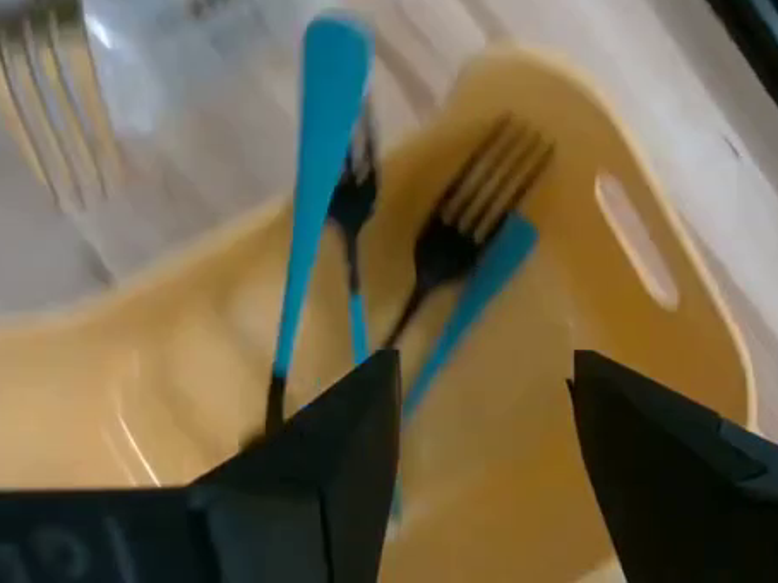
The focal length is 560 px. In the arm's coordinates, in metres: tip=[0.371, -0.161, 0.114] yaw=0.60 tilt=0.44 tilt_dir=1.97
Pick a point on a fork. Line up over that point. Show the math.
Fork: pixel (508, 162)
Spot straight below the gripper: (440, 341)
Offset right in the image: about 0.018 m
Offset up in the image: about 0.062 m
Image right, in the arm's axes = (cos(yaw), sin(yaw)) = (cos(0.60), sin(0.60)) = (0.825, 0.565)
Image up, in the arm's axes = (-sin(yaw), cos(yaw)) = (-0.565, 0.825)
Move = offset right * image right + offset up * image up = 0.018 * (0.825, 0.565) + 0.062 * (-0.565, 0.825) = (-0.020, 0.061) m
New position = tip + move = (0.371, -0.161) + (-0.020, 0.061) = (0.351, -0.100) m
Distance to move = sqrt((-0.020)^2 + 0.061^2) = 0.064 m
Already lined up (within 0.02 m)? 0.064 >= 0.02, so no
